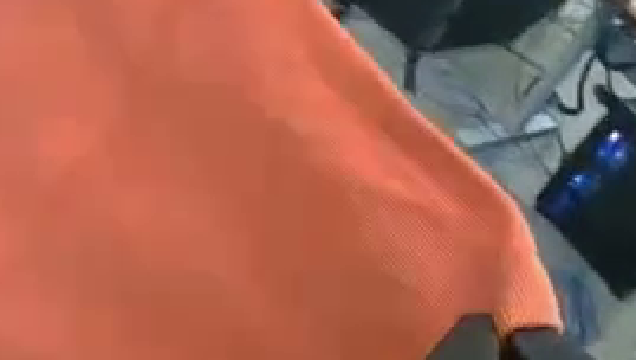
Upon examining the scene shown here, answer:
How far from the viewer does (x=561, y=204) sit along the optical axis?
8.441 ft

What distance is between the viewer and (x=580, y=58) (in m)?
2.807

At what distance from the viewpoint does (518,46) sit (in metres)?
3.717

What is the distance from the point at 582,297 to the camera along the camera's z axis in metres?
2.342

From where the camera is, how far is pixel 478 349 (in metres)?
0.088

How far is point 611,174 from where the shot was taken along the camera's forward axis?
95.61 inches

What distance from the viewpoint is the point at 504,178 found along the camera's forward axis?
8.843 feet

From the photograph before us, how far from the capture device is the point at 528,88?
337.5 centimetres
